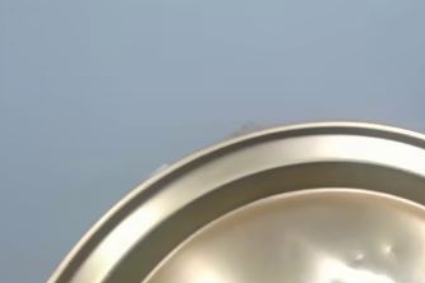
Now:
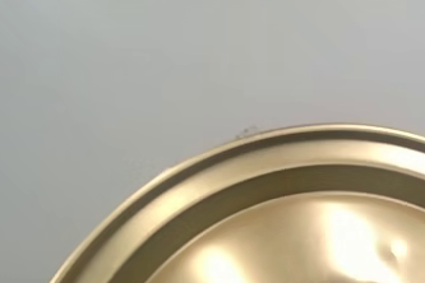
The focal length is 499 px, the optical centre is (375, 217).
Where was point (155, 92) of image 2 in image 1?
out of view
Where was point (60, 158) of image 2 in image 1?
out of view
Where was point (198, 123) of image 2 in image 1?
out of view
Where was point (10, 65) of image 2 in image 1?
out of view
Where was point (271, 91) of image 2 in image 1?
out of view
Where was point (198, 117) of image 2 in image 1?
out of view
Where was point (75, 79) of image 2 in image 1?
out of view
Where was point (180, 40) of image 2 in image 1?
out of view
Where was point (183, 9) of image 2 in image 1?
out of view
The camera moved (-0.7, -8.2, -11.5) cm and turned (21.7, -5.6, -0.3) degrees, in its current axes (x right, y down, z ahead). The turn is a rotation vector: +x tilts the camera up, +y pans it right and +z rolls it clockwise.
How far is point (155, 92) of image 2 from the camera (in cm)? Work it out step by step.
In image 1: out of view, so can't triangulate
Depth by eye ~ 33.7 cm
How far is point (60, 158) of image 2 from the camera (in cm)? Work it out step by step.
In image 1: out of view, so can't triangulate
Depth by eye ~ 32.9 cm
